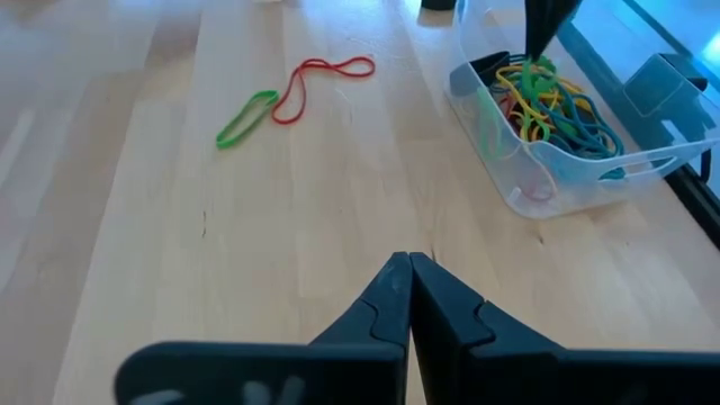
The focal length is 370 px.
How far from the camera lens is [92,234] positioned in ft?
0.847

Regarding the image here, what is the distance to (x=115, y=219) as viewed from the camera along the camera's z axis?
26.5 cm

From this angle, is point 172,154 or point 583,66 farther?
point 583,66

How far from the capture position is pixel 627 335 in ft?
0.789

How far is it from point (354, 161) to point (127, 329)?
0.656 ft

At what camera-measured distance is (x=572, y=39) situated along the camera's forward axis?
0.434 meters

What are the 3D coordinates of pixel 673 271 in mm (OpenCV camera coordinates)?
(232, 48, 269)

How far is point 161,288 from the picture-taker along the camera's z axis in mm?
240

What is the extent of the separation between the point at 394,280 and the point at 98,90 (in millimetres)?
384

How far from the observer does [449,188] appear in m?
0.301

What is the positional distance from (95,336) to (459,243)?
0.811 feet

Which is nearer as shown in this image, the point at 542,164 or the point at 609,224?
the point at 542,164

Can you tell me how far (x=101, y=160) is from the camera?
29.5 cm

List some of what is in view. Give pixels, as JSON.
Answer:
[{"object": "clear bin", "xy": [563, 179]}]

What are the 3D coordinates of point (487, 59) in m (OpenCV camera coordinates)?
(0.119, -0.142, 0.347)

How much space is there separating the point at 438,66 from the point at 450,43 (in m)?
0.050

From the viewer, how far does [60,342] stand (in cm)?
21.8

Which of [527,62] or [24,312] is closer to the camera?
[24,312]
